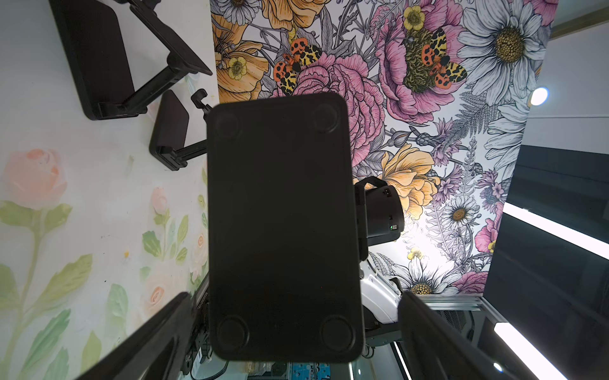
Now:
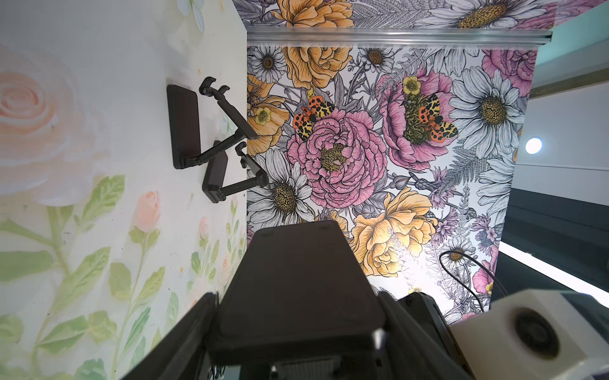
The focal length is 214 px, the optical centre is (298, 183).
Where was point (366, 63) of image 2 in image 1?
out of view
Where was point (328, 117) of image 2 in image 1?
[314, 64]
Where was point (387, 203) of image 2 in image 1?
[384, 163]
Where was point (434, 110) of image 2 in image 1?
[440, 49]
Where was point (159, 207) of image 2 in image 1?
[62, 173]
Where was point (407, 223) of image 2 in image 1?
[406, 184]
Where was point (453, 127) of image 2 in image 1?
[461, 69]
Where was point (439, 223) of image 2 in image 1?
[441, 182]
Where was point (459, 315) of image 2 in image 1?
[459, 275]
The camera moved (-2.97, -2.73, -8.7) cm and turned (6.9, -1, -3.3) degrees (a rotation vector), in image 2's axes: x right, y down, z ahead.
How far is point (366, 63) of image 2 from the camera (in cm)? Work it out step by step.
Match in image 1: out of view, so can't triangulate
Depth by eye ~ 71.4 cm
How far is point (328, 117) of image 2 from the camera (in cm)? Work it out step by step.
Match in image 1: (314, 64)
Lens distortion: small, but non-square pixels can throw off triangulation
Depth by eye ~ 74.2 cm
